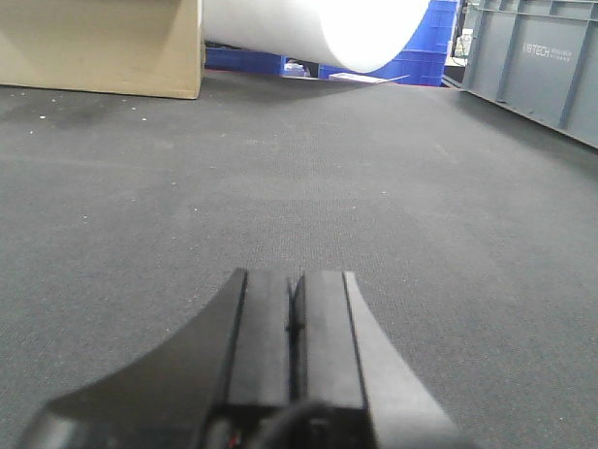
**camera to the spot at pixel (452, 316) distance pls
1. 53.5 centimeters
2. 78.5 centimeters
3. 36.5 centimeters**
3. 36.5 centimeters

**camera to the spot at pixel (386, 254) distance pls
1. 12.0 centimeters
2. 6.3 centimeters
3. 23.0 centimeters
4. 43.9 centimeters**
4. 43.9 centimeters

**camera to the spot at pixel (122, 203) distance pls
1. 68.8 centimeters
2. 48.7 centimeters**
2. 48.7 centimeters

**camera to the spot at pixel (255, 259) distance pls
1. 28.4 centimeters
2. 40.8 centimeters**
2. 40.8 centimeters

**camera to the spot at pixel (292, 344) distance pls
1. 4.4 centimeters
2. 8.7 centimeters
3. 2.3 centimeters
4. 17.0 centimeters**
2. 8.7 centimeters

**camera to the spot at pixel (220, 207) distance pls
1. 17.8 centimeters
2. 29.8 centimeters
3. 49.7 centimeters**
3. 49.7 centimeters

